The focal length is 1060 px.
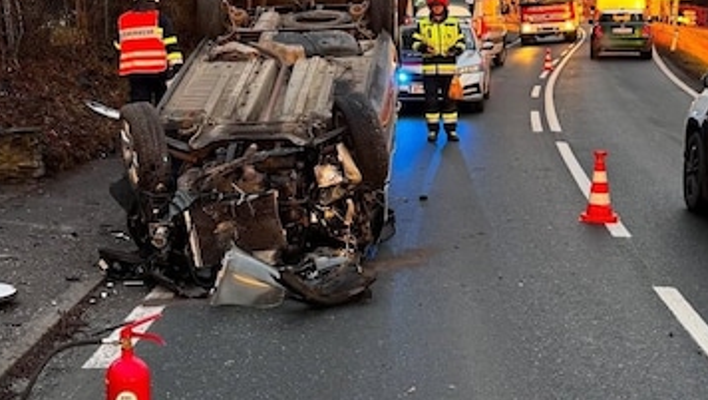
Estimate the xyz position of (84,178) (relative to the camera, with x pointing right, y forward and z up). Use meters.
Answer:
(-2.95, 11.42, 0.24)

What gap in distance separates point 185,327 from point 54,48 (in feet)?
36.1

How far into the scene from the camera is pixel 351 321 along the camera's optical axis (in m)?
6.63

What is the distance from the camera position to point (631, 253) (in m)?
8.47

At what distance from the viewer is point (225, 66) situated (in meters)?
9.32

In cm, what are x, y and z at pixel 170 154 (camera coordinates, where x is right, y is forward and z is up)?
(-139, 791, 35)

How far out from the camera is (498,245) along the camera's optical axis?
8783mm

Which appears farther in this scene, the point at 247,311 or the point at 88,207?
the point at 88,207

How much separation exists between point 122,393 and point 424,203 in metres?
7.39

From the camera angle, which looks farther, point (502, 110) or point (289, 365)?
point (502, 110)

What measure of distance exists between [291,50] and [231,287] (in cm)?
310

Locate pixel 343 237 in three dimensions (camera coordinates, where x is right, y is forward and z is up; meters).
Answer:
(-0.08, 7.84, -0.28)

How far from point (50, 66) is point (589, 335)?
1137 centimetres

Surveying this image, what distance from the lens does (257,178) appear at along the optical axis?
7.61 meters

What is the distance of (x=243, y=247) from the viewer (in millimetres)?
7525

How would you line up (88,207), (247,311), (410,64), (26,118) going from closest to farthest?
1. (247,311)
2. (88,207)
3. (26,118)
4. (410,64)

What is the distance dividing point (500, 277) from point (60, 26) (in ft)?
37.5

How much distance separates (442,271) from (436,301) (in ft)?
2.76

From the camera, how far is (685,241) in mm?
8901

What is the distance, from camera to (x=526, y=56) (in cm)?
3722

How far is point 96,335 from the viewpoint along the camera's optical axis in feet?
20.6

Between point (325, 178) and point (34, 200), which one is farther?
point (34, 200)

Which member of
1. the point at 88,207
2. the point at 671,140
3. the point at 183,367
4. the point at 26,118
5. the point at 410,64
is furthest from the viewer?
the point at 410,64
